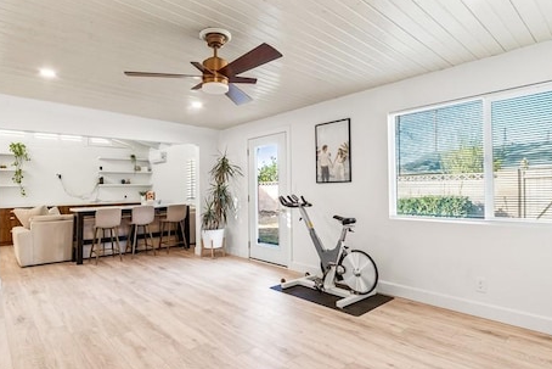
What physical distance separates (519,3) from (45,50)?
3626 millimetres

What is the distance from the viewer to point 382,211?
4.05 metres

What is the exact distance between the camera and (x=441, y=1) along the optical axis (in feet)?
7.46

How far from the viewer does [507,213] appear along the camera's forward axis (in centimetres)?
328

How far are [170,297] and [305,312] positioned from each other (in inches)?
61.2

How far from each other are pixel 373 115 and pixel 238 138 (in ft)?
9.04

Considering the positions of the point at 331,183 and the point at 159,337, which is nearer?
the point at 159,337

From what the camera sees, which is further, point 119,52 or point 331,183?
point 331,183

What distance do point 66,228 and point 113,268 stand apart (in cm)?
127

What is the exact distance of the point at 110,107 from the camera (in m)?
4.80

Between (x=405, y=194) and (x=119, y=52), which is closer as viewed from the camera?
(x=119, y=52)

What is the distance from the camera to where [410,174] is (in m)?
3.95

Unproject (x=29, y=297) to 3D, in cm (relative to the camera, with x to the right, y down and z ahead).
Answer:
(-285, 131, 373)

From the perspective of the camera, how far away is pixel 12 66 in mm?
3138

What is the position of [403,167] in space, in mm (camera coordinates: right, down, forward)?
(1470, -198, 4006)

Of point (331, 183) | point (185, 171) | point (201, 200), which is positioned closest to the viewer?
point (331, 183)

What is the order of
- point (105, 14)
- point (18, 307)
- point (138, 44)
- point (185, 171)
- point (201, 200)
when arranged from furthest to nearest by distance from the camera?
point (185, 171) → point (201, 200) → point (18, 307) → point (138, 44) → point (105, 14)

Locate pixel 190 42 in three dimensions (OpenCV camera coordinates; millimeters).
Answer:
(-696, -1147, 2678)

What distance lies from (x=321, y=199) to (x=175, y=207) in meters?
3.21

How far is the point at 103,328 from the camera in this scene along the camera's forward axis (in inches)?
116

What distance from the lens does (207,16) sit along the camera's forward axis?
90.4 inches

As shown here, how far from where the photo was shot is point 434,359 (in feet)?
8.13

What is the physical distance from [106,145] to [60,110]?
456 centimetres
